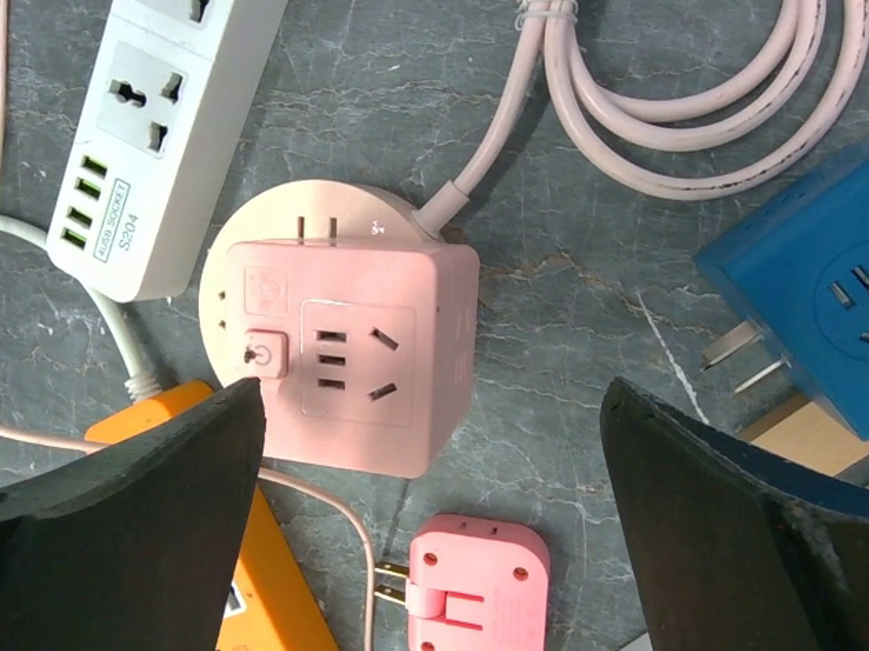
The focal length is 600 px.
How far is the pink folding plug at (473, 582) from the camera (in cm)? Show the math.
Real size ≈ 5.7 cm
Endpoints: (407, 582), (548, 582)
Size in the image = 548 - 407 = 141 px
Distance = focal length × real size / size in the image = 600 × 5.7 / 141 = 24.3 cm
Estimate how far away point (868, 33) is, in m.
0.184
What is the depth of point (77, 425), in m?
0.294
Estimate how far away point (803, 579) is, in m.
0.067
